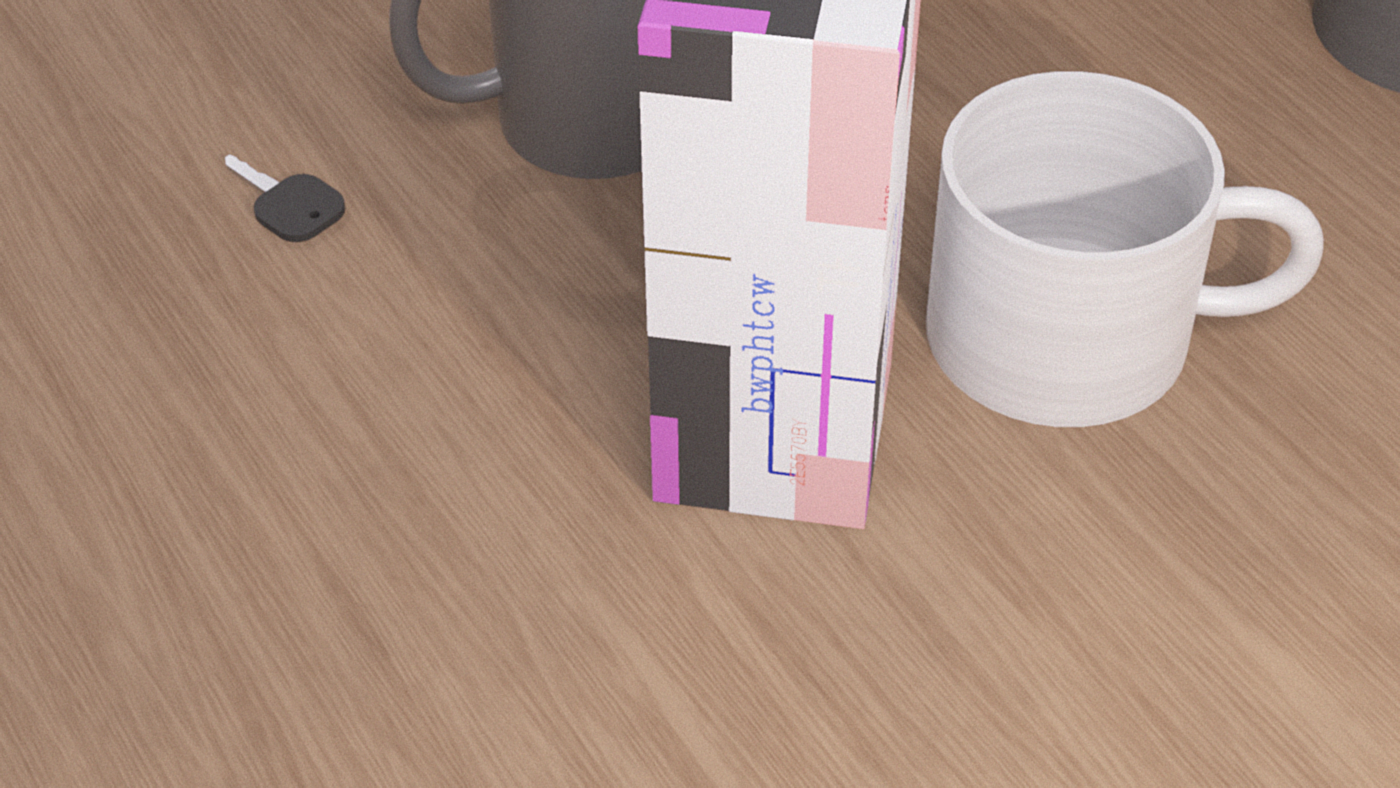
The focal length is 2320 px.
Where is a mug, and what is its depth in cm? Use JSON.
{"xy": [1086, 196], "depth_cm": 79.6}
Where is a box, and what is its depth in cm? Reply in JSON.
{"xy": [772, 246], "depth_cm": 64.6}
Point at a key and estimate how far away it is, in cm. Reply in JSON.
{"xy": [292, 203], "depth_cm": 82.7}
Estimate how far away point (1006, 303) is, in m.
0.727
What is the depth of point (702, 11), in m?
0.599
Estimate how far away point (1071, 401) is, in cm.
74.9
